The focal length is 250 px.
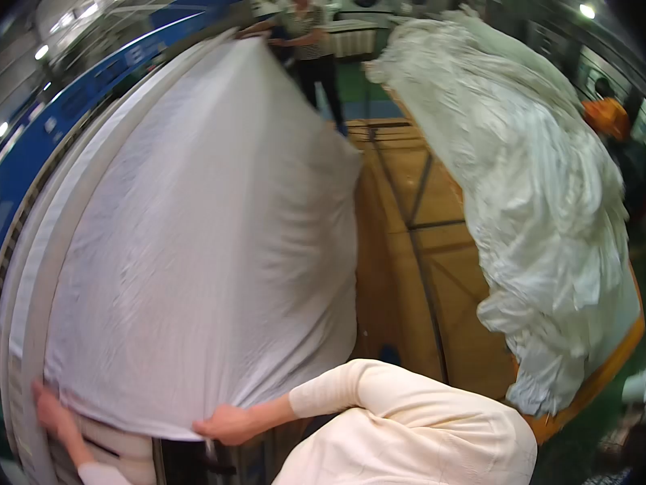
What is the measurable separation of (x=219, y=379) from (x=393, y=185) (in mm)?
1822

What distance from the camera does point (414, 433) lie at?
16.0cm

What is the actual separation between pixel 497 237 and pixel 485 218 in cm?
8.3

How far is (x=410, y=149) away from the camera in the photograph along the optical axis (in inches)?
100.57

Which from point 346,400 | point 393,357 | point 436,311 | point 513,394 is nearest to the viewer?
point 346,400

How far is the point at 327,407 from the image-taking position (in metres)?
0.318

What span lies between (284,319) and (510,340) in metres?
0.773

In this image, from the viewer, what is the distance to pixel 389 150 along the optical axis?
2330 mm

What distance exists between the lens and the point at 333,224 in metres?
1.561

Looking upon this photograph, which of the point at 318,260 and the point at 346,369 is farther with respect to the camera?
the point at 318,260

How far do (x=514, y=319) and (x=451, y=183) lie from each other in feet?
1.901

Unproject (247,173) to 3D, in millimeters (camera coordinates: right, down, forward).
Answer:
(-293, -275, 919)

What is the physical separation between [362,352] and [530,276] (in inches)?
39.71

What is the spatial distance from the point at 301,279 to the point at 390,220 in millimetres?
866

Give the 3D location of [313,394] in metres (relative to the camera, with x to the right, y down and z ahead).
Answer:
(-0.013, 0.234, 0.332)

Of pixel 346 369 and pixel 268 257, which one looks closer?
pixel 346 369

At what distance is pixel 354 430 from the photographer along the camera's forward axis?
224 millimetres

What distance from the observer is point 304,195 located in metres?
1.343

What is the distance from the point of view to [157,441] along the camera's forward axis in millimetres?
283

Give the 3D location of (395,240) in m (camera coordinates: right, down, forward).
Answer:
(0.472, -0.015, 1.564)

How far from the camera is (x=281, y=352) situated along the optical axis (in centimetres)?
75.0

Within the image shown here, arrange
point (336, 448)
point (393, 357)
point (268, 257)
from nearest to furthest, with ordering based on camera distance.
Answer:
1. point (336, 448)
2. point (268, 257)
3. point (393, 357)

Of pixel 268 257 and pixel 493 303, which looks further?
pixel 268 257
